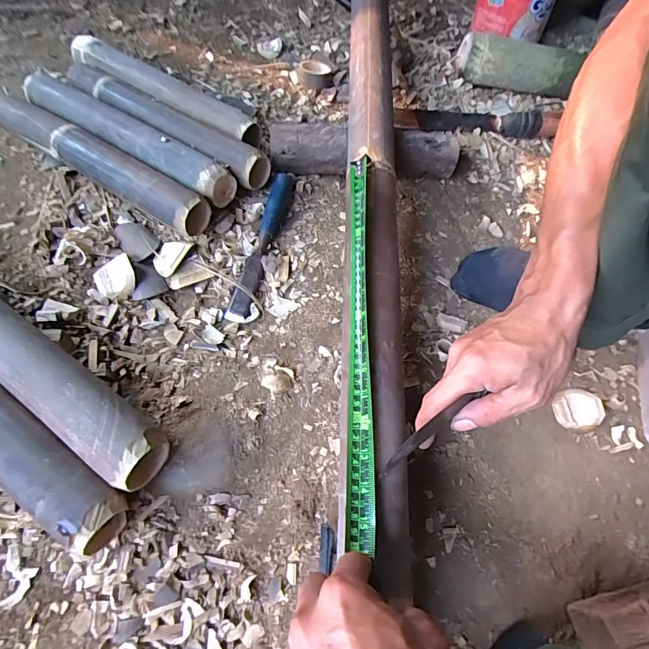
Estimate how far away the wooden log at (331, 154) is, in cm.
58.6
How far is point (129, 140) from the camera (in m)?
0.535
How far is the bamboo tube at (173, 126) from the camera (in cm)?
58.7
